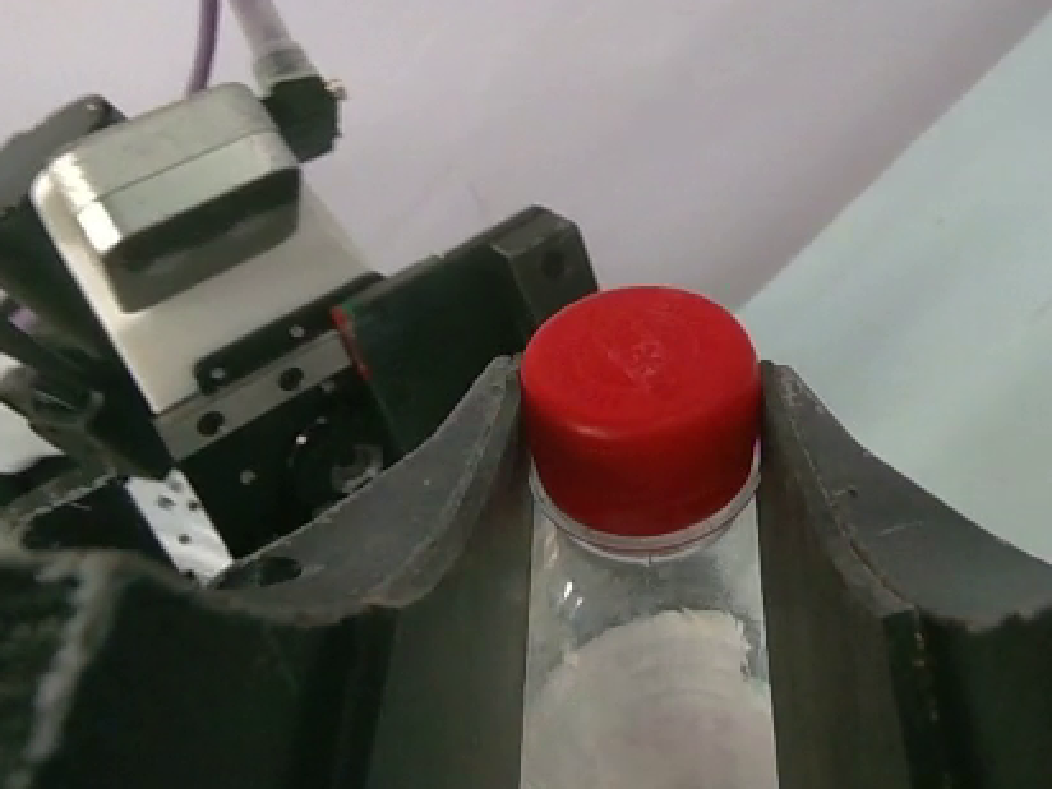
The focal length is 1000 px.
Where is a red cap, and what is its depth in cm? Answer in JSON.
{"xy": [639, 376], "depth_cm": 13.0}
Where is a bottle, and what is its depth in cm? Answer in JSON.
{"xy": [652, 774], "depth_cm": 15.1}
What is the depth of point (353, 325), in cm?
23.7
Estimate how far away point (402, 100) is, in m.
0.78
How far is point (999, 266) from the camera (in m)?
0.69
